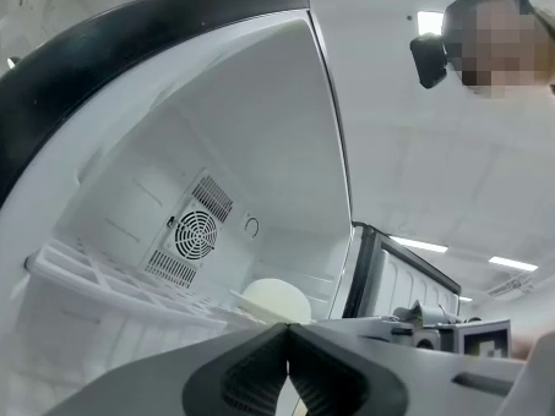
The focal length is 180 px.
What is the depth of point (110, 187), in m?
0.173
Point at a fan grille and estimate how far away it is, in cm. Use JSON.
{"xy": [192, 235], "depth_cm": 27.8}
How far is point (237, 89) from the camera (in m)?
0.177
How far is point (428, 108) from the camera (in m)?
1.699
